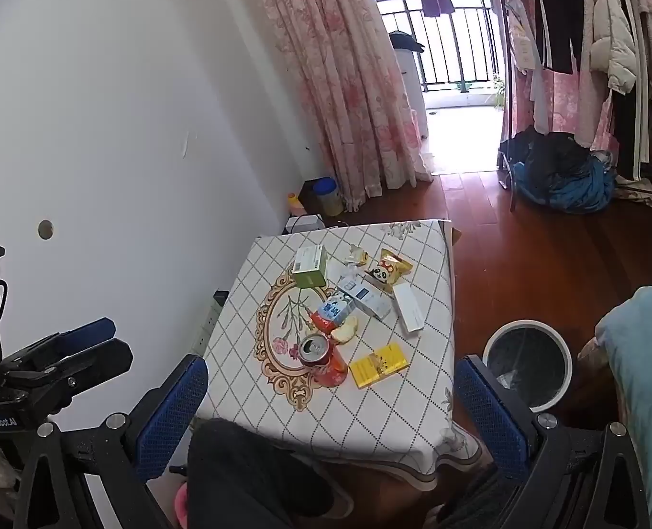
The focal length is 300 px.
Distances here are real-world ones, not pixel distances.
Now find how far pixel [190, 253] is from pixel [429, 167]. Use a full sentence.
From pixel [429, 167] to pixel [190, 253] it is 1456 mm.
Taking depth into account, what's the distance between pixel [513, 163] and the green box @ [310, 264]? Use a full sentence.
The vector from pixel [513, 163] to the green box @ [310, 264] has a length of 1216 mm.
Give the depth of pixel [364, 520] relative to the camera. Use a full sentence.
The camera's distance to pixel [364, 520] comes out to 600 mm.
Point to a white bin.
[528, 365]
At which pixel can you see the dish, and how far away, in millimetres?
No dish in view, so I can't say.
